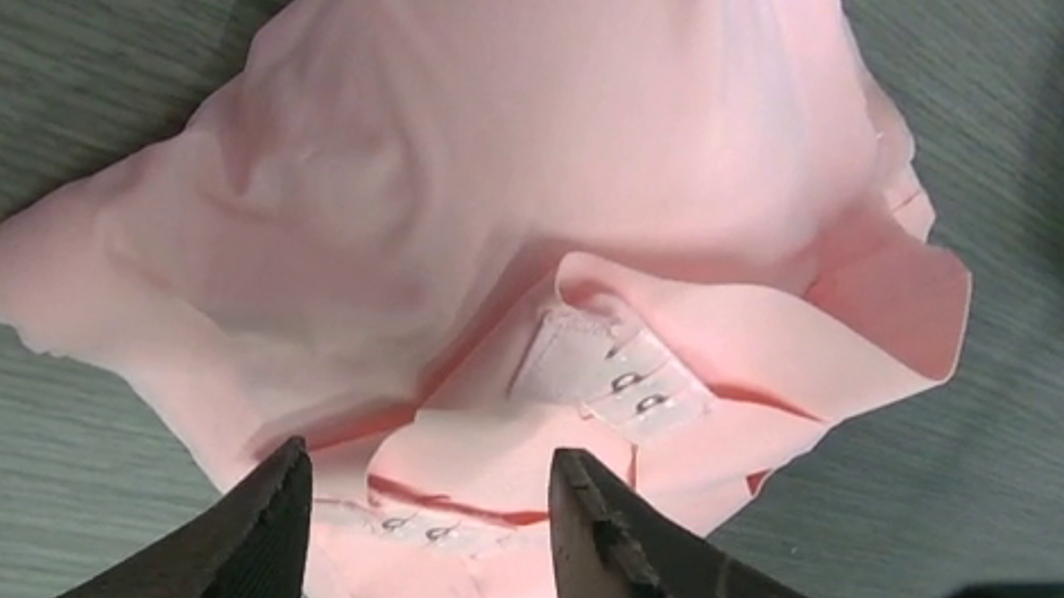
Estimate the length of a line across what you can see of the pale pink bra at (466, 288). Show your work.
Actual size ≈ 14.7 cm
Endpoints: (210, 476), (841, 16)
Apparent size = √((841 - 210)² + (476 - 16)²) = 781 px
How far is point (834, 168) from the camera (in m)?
0.173
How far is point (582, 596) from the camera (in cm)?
10.7
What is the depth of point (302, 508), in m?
0.129
